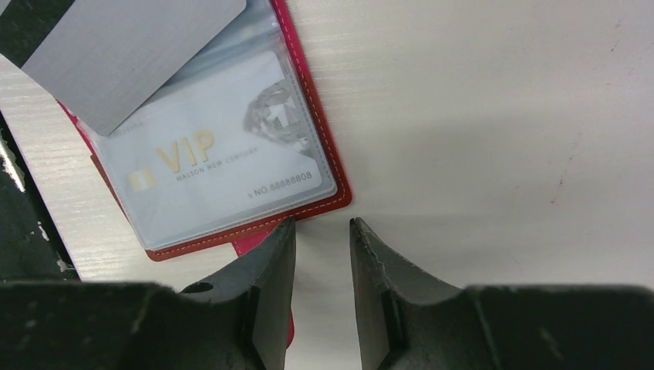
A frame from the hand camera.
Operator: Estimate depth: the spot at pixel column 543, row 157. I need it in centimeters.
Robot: 13.5 centimeters
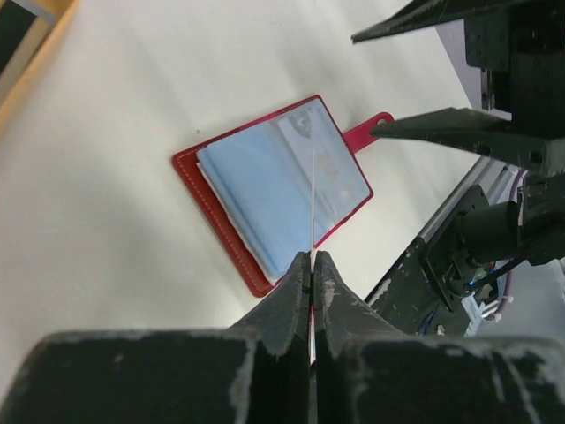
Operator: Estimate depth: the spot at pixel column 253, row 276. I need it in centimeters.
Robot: 24.4 centimeters
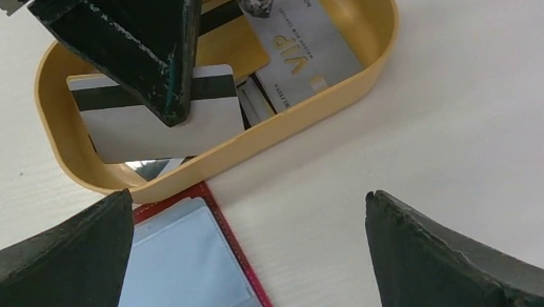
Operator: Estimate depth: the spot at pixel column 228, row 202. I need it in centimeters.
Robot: 25.3 centimeters
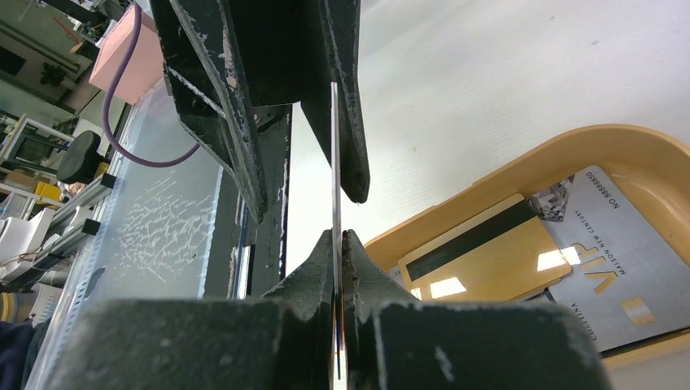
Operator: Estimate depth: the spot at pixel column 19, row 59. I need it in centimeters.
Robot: 430.0 centimeters
